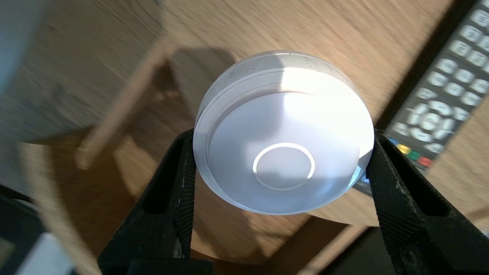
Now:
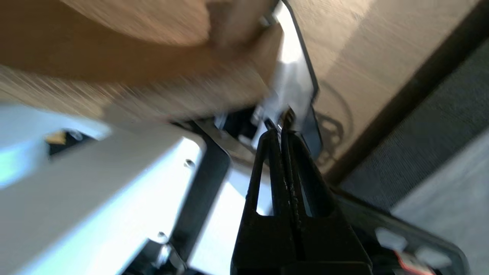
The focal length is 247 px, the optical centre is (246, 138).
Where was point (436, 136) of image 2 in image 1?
out of view
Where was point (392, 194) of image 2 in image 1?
out of view
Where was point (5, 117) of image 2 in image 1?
out of view
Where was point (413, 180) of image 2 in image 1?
out of view
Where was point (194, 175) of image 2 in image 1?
out of view
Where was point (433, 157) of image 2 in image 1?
out of view
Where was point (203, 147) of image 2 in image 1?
out of view
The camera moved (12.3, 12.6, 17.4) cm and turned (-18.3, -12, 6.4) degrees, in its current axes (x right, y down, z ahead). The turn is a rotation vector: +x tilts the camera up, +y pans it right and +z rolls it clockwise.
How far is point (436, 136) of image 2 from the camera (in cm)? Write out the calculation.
Match in image 1: out of view, so can't triangulate
Estimated depth ≈ 48.0 cm
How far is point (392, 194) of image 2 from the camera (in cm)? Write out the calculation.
Match in image 1: out of view, so can't triangulate
Estimated depth ≈ 51.2 cm
